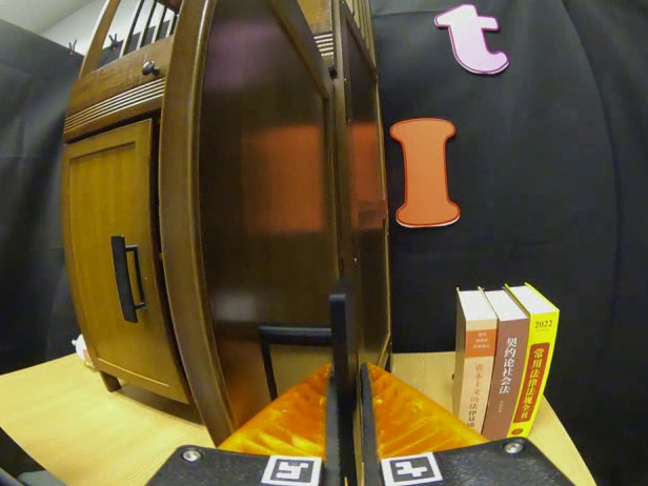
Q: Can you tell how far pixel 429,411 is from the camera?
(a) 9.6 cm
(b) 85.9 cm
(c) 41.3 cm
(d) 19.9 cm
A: (a)
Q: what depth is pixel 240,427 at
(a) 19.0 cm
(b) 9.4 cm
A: (b)
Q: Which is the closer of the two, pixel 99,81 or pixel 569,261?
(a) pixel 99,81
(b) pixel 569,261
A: (a)
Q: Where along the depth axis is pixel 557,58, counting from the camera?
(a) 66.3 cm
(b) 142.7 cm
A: (a)
